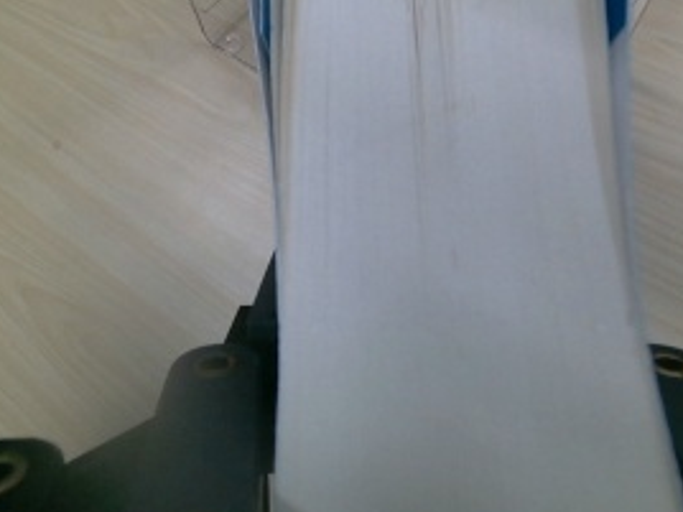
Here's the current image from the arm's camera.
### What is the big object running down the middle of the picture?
It is a thick book seen from the edge of its pages.

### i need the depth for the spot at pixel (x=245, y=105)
approx. 14.2 inches

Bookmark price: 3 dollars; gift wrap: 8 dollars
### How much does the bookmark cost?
The bookmark costs 3 dollars.

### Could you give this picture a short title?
Close-Up of a Thick Book's Pages

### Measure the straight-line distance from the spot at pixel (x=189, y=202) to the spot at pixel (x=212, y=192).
approx. 0.6 inches

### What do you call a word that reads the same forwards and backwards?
A palindrome

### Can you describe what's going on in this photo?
A thick book with pale pages and bits of blue cover fills the middle of the view, seen from very close. Dark gripper parts show at the lower left and right edges, and a light wood-grain surface lies behind. Part of something thin and wiry or clear is visible near the top left.

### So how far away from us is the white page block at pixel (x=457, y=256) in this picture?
approx. 2.9 inches

